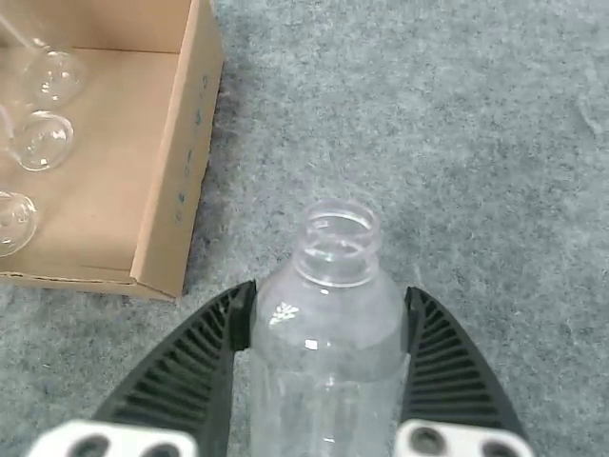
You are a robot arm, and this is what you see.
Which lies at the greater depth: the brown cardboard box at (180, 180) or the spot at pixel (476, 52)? The spot at pixel (476, 52)
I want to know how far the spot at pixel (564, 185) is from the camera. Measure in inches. 9.6in
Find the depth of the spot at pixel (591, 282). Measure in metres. 0.228m
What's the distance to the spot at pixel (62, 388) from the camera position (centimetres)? 21.8cm
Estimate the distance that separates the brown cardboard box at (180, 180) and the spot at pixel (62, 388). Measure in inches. 4.8in
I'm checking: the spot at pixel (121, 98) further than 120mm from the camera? Yes
